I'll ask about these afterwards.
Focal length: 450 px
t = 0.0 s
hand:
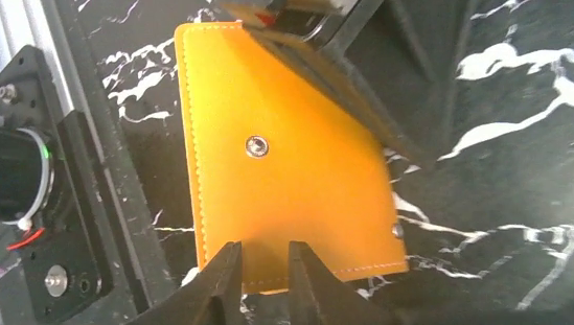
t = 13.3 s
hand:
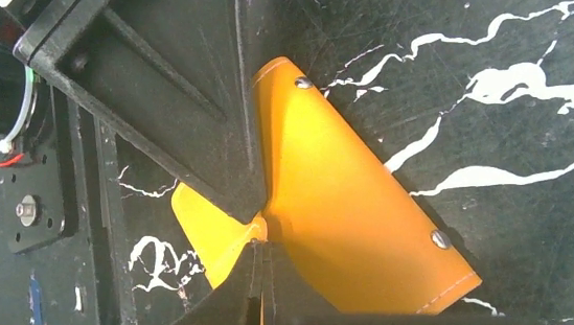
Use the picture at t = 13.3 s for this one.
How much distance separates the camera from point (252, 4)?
about 19.7 cm
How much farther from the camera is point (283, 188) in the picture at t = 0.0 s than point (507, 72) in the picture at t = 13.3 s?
3.1 cm
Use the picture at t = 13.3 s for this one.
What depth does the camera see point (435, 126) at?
about 14.7 cm
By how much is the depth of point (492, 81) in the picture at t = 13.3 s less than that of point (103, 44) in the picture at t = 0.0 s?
16.0 cm
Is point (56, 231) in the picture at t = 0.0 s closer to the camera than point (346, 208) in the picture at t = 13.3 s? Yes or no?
no
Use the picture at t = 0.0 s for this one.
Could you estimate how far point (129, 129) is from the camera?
about 27.5 cm
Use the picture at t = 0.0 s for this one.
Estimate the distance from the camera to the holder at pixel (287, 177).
about 17.0 cm
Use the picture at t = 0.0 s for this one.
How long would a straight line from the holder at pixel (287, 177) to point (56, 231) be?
about 19.4 cm
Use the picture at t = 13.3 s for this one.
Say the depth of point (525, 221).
about 12.9 cm
